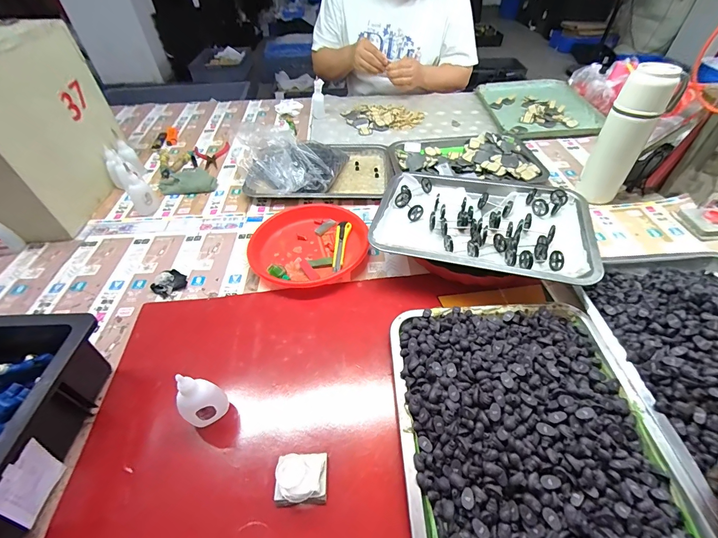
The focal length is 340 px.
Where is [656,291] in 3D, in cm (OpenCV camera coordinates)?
(39.1, 3.0, 44.1)

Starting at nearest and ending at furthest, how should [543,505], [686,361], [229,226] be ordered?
[543,505], [686,361], [229,226]

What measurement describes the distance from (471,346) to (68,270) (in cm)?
67.7

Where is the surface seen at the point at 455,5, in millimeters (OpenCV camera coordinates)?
(283, -779, 989)

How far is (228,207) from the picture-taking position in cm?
68.7

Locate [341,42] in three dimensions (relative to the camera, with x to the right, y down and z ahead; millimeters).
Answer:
(-55, -724, 1071)

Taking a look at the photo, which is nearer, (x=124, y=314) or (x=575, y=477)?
(x=575, y=477)

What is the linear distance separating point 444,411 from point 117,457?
363 millimetres

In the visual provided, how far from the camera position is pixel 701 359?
361 mm

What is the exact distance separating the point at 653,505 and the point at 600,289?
10.47 inches

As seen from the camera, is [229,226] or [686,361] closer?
[686,361]

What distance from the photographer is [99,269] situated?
586 millimetres

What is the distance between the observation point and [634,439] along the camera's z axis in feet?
1.093

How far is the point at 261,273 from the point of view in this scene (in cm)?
54.3

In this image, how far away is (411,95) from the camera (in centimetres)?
102.4

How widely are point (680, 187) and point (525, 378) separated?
1.768 feet

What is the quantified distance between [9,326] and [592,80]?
1258mm

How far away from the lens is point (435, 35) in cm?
102.1

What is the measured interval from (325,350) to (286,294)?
118 mm

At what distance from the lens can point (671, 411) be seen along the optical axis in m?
0.346

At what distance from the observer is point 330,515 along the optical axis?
31.8 centimetres

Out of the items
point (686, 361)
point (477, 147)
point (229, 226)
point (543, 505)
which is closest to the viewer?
point (543, 505)

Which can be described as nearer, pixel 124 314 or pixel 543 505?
pixel 543 505
